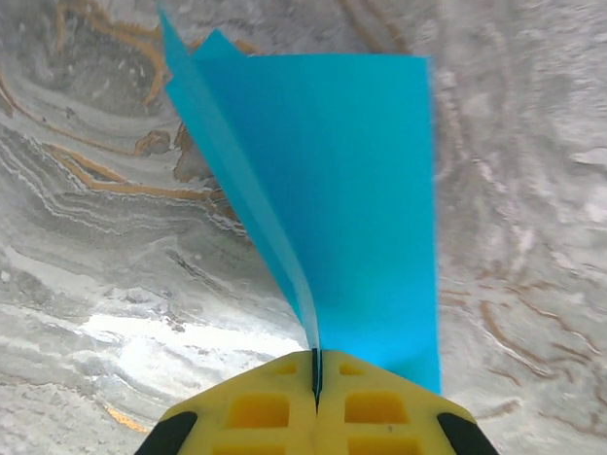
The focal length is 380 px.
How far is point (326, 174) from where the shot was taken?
4.38 inches

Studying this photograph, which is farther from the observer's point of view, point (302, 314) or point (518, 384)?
point (518, 384)

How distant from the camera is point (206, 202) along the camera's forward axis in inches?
4.50

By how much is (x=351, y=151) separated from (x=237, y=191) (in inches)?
1.39

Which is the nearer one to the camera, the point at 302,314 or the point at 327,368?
the point at 327,368

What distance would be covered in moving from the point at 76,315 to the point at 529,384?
0.554 ft

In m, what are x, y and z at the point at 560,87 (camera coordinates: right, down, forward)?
(0.086, -0.047, 0.125)

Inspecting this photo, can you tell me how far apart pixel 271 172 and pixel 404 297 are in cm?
5.8

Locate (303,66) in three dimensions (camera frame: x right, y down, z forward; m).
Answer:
(0.000, -0.045, 0.106)

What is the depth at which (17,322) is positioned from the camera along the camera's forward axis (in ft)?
0.369

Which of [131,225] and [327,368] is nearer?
[327,368]

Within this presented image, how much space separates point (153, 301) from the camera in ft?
0.387

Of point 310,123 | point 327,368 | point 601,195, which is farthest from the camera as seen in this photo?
point 601,195

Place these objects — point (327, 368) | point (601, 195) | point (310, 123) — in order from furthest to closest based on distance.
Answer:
point (601, 195) → point (310, 123) → point (327, 368)

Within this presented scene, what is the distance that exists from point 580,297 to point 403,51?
0.385 feet

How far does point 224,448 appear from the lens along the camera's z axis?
0.190 feet

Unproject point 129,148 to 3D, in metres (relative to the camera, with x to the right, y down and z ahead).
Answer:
(-0.049, -0.022, 0.107)

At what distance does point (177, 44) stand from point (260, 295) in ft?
0.252

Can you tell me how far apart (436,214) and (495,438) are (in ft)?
0.337

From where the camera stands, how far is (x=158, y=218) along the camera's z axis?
0.113 meters

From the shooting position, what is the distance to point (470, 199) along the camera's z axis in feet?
0.422

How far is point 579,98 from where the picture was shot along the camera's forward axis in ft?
0.417

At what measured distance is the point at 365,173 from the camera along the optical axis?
4.43 inches
